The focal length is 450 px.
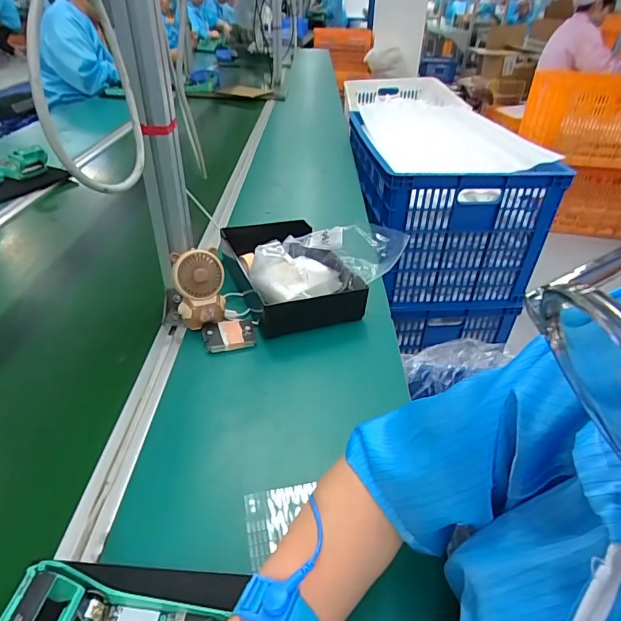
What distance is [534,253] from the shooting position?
124.1cm

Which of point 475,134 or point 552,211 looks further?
point 475,134

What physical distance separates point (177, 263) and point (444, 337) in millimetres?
983

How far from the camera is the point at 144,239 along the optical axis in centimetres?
97.2

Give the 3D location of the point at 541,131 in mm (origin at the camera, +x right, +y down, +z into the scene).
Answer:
(1227, -954, 2376)

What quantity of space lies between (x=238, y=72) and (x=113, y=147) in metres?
1.644

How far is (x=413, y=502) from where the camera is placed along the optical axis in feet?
0.971

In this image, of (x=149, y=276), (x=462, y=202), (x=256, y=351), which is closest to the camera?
(x=256, y=351)

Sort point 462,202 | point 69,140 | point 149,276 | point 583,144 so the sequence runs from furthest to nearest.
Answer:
point 583,144 > point 69,140 > point 462,202 > point 149,276

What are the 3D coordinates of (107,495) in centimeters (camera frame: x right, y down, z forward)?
(-19.5, 17.7, 42.8)

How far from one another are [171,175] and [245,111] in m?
1.371

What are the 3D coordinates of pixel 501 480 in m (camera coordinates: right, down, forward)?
(0.116, 0.103, 0.272)

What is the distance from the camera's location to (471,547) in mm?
276

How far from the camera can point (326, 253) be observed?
73.9 cm

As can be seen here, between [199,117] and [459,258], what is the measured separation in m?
1.101

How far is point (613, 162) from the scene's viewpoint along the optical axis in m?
2.321

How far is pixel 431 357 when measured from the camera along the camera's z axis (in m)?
0.830

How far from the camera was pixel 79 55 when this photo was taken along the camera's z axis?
1.598 metres

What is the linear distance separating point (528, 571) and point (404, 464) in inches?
4.06

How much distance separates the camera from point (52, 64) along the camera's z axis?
1.675m

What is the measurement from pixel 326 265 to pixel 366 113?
3.630 feet

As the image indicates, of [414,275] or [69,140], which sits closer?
[414,275]

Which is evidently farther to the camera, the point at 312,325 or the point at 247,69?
the point at 247,69
